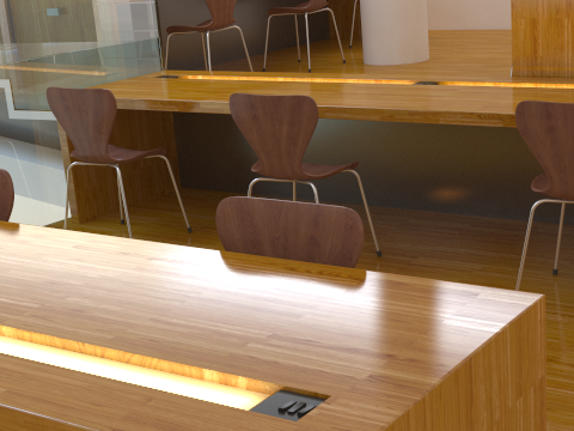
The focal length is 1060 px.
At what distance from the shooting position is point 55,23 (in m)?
5.77

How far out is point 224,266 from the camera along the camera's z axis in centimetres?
220

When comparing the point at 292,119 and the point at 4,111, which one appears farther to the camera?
the point at 4,111

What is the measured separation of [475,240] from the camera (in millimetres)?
4263

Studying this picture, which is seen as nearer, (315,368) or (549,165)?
(315,368)

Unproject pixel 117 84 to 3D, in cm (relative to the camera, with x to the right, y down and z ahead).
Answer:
(-80, -62, 507)

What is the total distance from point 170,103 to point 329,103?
30.2 inches

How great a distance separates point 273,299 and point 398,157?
2.86 meters

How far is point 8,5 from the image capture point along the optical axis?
19.4 feet

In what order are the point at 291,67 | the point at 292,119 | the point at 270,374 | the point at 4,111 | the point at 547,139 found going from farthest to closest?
the point at 291,67, the point at 4,111, the point at 292,119, the point at 547,139, the point at 270,374

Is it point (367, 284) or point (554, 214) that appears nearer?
point (367, 284)

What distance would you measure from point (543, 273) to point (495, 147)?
0.83m

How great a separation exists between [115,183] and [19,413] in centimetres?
364

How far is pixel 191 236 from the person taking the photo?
4.66 meters

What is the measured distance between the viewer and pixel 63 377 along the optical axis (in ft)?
5.59

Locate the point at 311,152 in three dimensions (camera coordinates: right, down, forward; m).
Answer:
(0.12, -0.30, 5.03)

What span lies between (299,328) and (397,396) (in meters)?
0.33

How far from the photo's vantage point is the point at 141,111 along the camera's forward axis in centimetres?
529

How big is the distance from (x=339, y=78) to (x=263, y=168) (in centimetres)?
92

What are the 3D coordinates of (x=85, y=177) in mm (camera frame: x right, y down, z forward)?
(-940, -175, 5019)

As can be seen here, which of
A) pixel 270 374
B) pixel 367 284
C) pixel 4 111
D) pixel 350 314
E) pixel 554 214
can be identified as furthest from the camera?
pixel 4 111

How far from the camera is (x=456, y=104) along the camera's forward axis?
384cm

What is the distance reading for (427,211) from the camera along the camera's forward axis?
4739 millimetres
